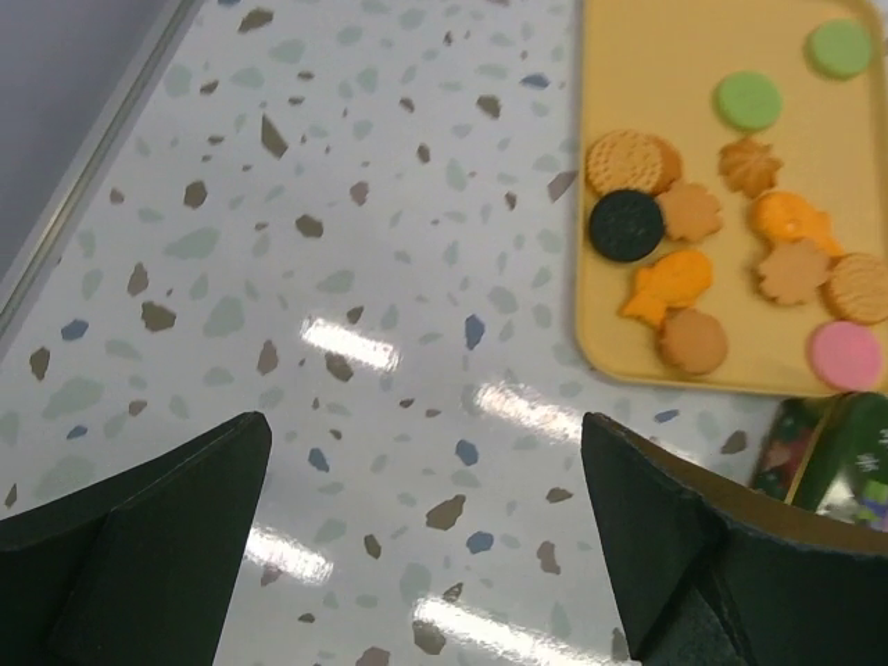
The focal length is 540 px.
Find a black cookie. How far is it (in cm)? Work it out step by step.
Position in the image: (627, 229)
Edges: (590, 226), (663, 226)
Span in the image = 663 - 590 = 73 px
True span ≈ 4.5 cm
Distance = focal length × true span / span in the image = 540 × 4.5 / 73 = 33.3 cm
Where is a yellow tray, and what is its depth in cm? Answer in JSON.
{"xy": [658, 56], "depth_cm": 38.4}
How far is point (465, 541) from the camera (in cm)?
30.9
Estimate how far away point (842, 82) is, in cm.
38.7
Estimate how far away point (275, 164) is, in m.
0.349
